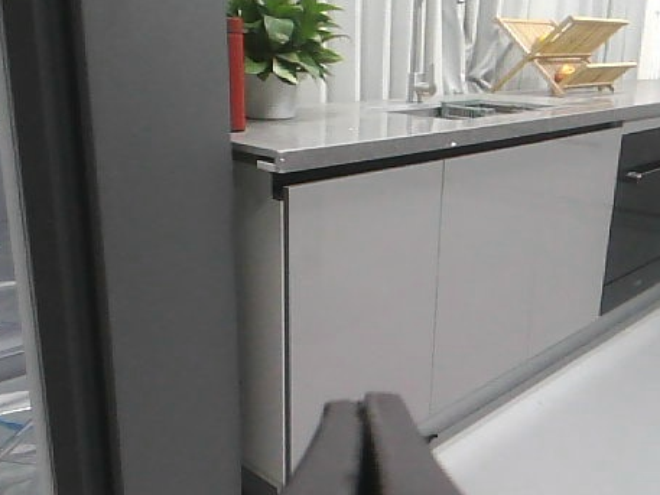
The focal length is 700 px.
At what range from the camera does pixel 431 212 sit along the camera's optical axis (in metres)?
1.478

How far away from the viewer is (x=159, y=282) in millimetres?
1051

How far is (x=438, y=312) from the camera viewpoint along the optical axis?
155.9cm

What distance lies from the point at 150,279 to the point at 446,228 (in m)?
0.719

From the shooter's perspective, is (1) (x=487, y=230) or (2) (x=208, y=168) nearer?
(2) (x=208, y=168)

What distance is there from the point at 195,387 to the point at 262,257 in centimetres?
25.0

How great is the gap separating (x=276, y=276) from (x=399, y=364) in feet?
1.258

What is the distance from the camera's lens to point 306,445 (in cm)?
127.1

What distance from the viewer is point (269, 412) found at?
1286 millimetres

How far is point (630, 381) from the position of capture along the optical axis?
6.781 ft

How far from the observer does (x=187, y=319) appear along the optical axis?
43.59 inches

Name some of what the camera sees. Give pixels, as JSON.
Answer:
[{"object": "plant", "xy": [276, 39]}]

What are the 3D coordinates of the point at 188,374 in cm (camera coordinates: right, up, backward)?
(-21.9, -19.8, -111.3)

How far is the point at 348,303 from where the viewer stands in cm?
133.7

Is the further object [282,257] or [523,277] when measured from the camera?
[523,277]

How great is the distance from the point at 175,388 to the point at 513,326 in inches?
40.35

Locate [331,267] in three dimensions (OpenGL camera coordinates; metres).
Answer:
(0.003, -0.037, -1.304)
